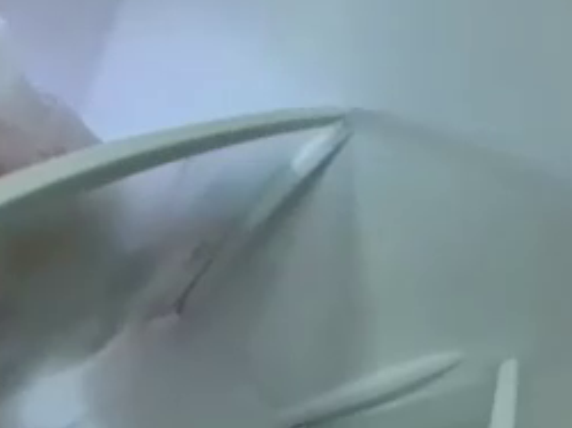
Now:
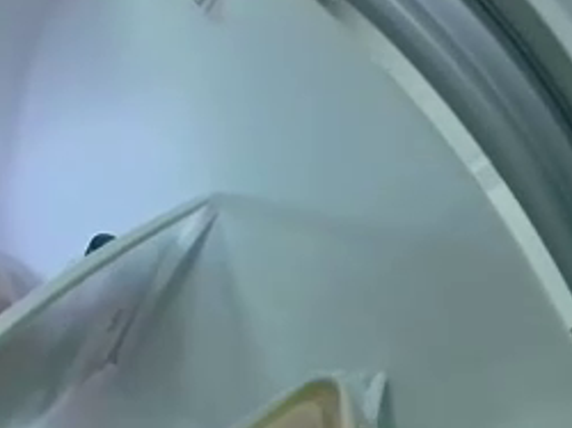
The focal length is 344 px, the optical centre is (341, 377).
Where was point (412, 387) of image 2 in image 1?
[542, 380]
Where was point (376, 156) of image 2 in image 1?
[566, 92]
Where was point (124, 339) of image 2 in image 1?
[198, 285]
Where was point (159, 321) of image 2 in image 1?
[245, 265]
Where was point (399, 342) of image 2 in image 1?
[543, 322]
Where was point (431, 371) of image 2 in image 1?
[569, 363]
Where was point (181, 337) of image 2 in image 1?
[270, 288]
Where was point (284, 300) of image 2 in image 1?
[414, 253]
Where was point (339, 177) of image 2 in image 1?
[518, 108]
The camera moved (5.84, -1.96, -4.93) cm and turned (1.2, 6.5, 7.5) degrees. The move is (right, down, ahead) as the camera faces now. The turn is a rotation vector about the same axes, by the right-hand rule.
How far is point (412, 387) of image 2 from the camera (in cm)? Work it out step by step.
In image 1: (542, 380)
Lens distortion: too large to triangulate
Depth by eye ≈ 30.2 cm
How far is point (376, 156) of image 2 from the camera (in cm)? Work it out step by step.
In image 1: (566, 92)
Lens distortion: too large to triangulate
Depth by eye ≈ 19.1 cm
